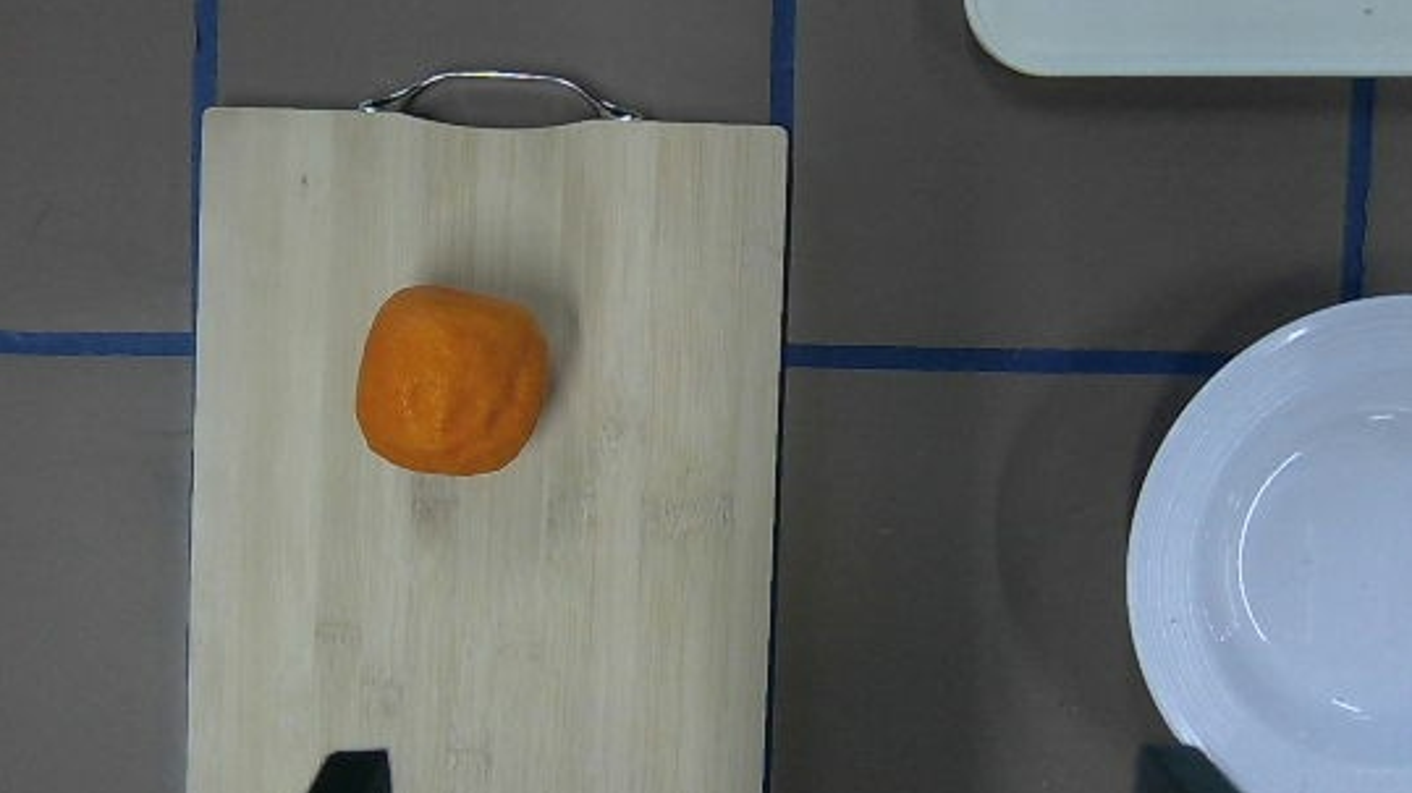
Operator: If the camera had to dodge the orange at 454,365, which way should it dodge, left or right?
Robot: right
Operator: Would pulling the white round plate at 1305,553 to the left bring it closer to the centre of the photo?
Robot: yes
